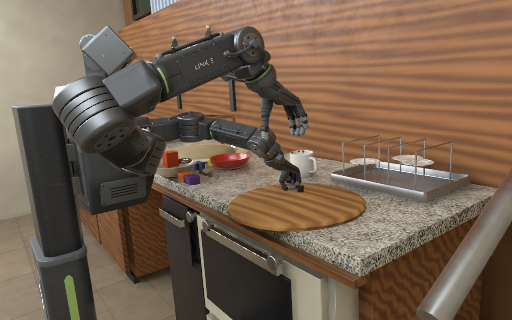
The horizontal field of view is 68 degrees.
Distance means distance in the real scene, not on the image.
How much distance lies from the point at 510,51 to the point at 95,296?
2477mm

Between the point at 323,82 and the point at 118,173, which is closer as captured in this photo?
the point at 118,173

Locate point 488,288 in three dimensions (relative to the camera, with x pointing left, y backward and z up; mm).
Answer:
(-957, -1556, -529)

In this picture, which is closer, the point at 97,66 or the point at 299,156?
the point at 97,66

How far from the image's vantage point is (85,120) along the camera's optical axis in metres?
0.53

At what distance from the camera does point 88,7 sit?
4240 millimetres

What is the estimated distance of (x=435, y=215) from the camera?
966 millimetres

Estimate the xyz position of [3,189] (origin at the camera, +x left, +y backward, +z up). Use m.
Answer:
(2.660, -3.983, -0.311)

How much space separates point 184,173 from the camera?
4.856 feet

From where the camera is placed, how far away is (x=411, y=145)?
4.481 feet

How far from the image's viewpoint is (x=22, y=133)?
0.85m

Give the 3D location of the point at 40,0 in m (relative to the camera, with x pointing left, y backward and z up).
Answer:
(2.260, -3.965, 1.673)

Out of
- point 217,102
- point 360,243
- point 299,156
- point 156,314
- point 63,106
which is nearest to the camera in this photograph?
point 63,106

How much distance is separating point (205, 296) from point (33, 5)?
3937 mm

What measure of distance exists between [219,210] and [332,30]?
0.90m

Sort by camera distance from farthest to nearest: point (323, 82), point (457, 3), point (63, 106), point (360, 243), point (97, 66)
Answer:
point (323, 82), point (457, 3), point (97, 66), point (360, 243), point (63, 106)

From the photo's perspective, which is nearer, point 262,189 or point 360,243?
point 360,243

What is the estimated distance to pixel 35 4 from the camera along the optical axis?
155.25 inches

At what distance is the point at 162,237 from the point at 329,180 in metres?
1.57

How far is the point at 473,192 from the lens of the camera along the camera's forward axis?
1.13 meters

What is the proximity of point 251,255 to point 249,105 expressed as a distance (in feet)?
4.14

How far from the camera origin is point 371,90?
4.805 feet

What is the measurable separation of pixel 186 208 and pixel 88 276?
0.50 meters
